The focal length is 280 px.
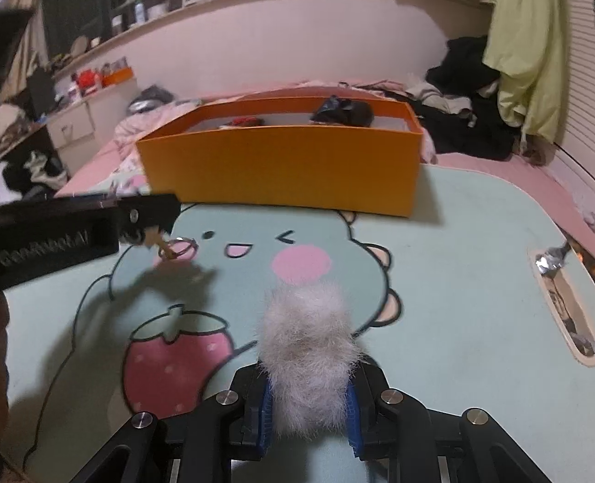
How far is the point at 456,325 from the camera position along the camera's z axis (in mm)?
129

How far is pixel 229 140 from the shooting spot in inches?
7.60

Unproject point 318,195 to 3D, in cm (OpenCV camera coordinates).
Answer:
(1.5, -3.4, 21.0)

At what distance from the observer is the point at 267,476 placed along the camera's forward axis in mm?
81

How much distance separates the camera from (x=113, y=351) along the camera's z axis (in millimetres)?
129

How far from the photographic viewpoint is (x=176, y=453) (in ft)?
0.190

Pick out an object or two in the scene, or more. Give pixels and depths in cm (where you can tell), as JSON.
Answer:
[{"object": "grey fluffy pompom", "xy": [305, 339], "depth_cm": 8.8}, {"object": "key ring", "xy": [181, 247]}]

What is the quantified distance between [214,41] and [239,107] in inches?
46.57

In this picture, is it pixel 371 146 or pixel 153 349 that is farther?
pixel 371 146

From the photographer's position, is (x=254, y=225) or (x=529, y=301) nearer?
(x=529, y=301)

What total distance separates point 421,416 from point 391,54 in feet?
4.581

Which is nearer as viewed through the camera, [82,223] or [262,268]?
[82,223]

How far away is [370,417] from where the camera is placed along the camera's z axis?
6.6cm

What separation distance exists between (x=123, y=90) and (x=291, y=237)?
1.538 m

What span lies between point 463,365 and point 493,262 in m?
0.088

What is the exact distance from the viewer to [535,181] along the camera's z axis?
605 mm

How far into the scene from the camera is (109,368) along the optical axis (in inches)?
4.73

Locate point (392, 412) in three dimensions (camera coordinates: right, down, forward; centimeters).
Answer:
(2.6, 4.7, 6.5)
